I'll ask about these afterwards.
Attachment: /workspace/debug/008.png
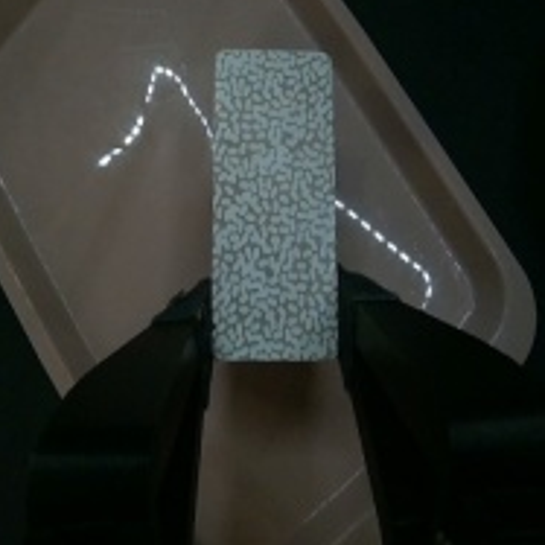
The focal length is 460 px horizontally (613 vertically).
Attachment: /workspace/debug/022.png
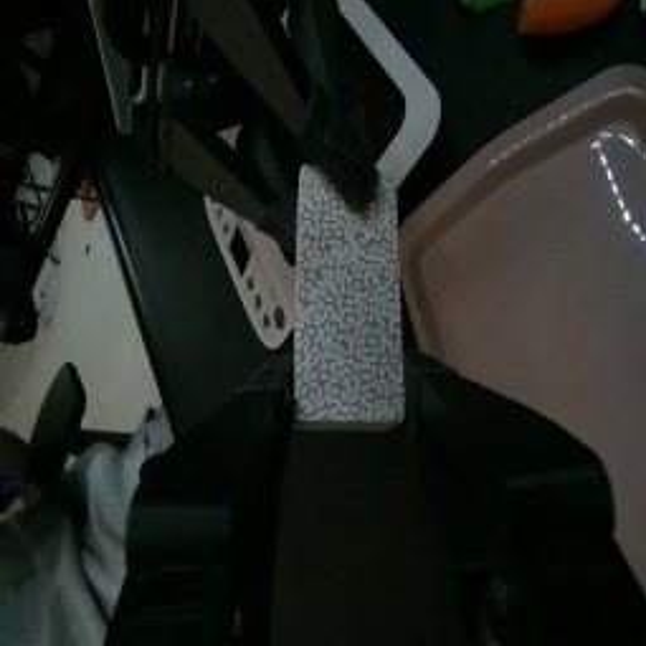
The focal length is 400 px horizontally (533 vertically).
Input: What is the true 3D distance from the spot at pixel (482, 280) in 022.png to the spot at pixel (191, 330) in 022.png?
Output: 243 mm
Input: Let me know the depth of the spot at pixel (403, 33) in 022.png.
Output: 257 mm
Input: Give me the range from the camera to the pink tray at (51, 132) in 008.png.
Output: 158 mm
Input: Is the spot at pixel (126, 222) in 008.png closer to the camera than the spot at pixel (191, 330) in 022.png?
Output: yes
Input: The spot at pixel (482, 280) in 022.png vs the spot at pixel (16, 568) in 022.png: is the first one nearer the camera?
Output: yes
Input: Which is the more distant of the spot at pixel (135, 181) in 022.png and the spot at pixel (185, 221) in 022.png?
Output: the spot at pixel (135, 181) in 022.png
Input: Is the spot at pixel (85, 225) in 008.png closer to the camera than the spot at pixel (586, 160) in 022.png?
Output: yes
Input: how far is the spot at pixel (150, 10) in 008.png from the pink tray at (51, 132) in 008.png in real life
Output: 49 mm
